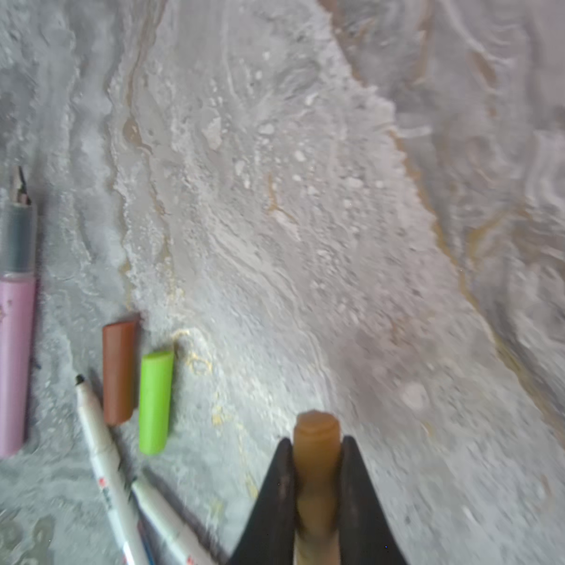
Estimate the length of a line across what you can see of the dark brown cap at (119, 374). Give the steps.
Physical size: about 4.2 cm
Opposite edges: (119, 322), (119, 423)
Apparent size = 423 - 322 = 101 px
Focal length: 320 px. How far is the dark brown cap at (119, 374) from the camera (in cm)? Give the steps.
Distance = focal length * physical size / apparent size = 320 * 4.2 / 101 = 13.3 cm
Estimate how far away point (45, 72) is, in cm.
12.7
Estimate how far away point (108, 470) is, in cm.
13.9
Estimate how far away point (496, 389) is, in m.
0.124
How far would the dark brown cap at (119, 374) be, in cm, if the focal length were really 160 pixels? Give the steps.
Distance = focal length * physical size / apparent size = 160 * 4.2 / 101 = 6.7 cm
